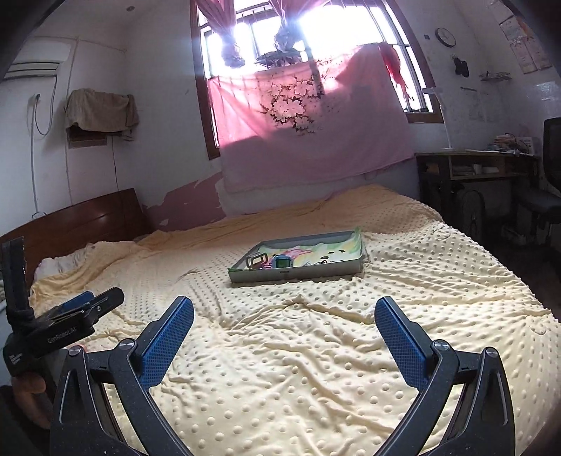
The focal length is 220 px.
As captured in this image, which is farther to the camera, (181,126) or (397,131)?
(181,126)

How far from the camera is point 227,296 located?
0.499 m

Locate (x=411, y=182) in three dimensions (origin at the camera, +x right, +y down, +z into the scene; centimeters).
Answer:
(87.0, -36.5, 123.8)

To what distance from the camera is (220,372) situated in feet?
0.788

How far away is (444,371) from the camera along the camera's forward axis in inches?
1.80

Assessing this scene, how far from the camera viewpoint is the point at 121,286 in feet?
2.150

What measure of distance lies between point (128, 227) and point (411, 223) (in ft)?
6.528

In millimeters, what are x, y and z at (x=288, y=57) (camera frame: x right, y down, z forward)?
(47, -1312, 1176)

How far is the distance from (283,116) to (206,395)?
150.4 cm

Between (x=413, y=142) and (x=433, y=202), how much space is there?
43.0 cm

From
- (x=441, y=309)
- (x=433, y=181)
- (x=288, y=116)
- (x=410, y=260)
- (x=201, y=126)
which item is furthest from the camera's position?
(x=201, y=126)

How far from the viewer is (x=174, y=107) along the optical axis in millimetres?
1395

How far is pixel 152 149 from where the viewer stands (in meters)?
1.549

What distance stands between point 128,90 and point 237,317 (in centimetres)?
241.5

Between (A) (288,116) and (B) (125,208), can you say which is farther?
(B) (125,208)

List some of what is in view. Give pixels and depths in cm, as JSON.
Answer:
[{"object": "bumpy pale-yellow blanket", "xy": [316, 368], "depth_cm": 24.7}]

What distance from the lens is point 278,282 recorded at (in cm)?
51.2

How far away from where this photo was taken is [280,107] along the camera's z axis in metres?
1.293
